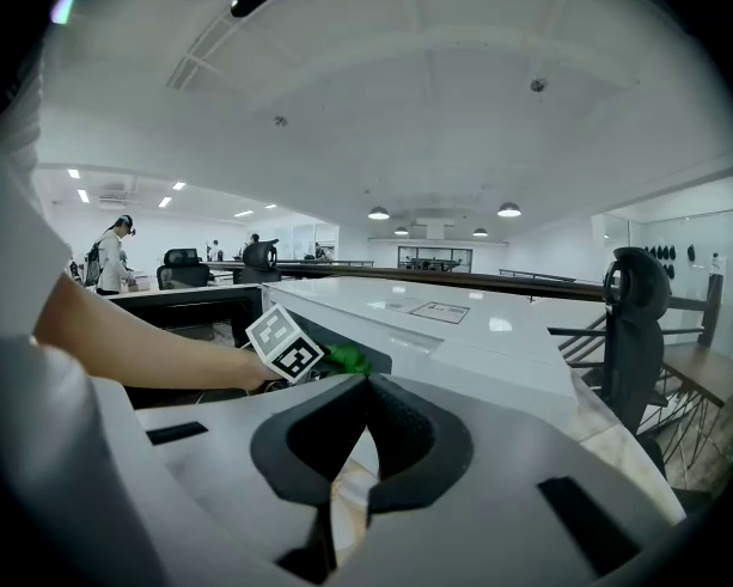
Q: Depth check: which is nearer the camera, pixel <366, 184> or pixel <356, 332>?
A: pixel <356, 332>
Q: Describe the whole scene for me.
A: A wide-angle gripper camera looks out over a bright, white office-like room with desks, black chairs and hanging lamps. A forearm reaches in from the left near a cube with black-and-white marker patterns and something green. A person stands in the background on the left.
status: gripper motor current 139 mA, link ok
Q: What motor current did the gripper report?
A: The gripper reported a motor current of 139 mA.
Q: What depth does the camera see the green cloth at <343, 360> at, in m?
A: 0.37
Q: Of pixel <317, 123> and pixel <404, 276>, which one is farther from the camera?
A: pixel <317, 123>
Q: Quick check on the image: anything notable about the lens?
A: Strong fisheye distortion with dark corners.
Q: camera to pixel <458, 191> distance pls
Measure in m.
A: 4.44
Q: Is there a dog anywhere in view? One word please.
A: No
